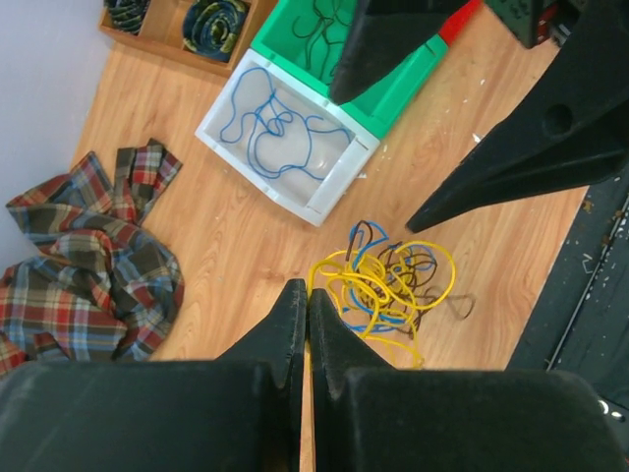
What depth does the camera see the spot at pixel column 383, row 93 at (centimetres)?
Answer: 49.9 centimetres.
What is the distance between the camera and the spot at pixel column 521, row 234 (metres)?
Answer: 0.442 metres.
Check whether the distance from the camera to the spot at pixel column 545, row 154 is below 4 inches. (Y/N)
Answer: N.
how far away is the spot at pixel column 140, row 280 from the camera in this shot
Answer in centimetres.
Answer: 58.2 centimetres.
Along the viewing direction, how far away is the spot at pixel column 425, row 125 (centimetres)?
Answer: 48.7 centimetres.
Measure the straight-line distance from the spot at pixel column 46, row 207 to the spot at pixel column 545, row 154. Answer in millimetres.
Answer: 706 millimetres.
